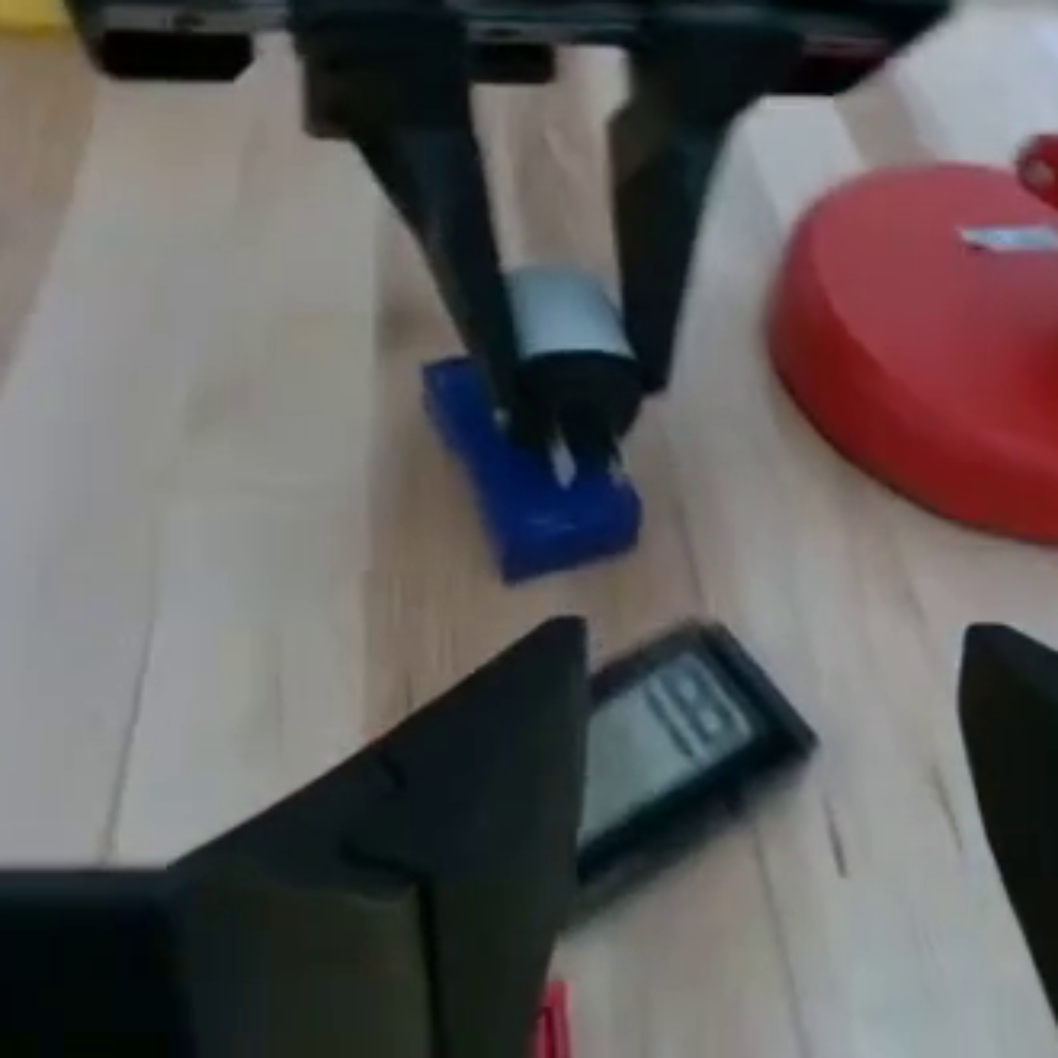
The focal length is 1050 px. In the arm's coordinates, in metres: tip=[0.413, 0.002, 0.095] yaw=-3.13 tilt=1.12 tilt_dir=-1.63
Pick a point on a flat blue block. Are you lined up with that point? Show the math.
Flat blue block: pixel (527, 488)
Spot straight below the gripper: (647, 1001)
Offset right in the image ≈ -0.033 m
Offset up in the image ≈ 0.102 m
Image right, in the arm's axes = (cos(yaw), sin(yaw)) = (cos(-3.13), sin(-3.13)) = (-1.000, -0.012)
Image up, in the arm's axes = (-sin(yaw), cos(yaw)) = (0.012, -1.000)
Move = offset right × image right + offset up × image up = -0.033 × (-1.000, -0.012) + 0.102 × (0.012, -1.000) = (0.034, -0.102) m
Goal = tip + move = (0.413, 0.002) + (0.034, -0.102) = (0.447, -0.100) m
Distance to move = √(0.034² + (-0.102)²) = 0.108 m
Lined up (within 0.02 m)? 0.108 ≥ 0.02, so no
